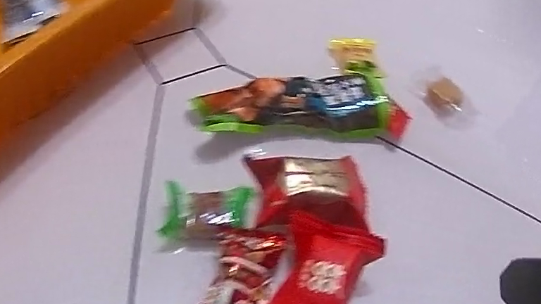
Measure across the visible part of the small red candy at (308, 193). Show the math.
True size ~ 5.3 cm
Edges: (261, 193), (365, 193)
Apparent size = 365 - 261 = 104 px
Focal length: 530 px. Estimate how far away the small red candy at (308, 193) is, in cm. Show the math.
Depth = focal length * true size / apparent size = 530 * 5.3 / 104 = 27.0 cm
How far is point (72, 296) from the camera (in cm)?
23.0
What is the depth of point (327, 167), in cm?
25.7
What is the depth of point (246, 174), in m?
0.29
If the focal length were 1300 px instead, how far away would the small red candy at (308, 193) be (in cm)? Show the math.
Depth = focal length * true size / apparent size = 1300 * 5.3 / 104 = 66.2 cm
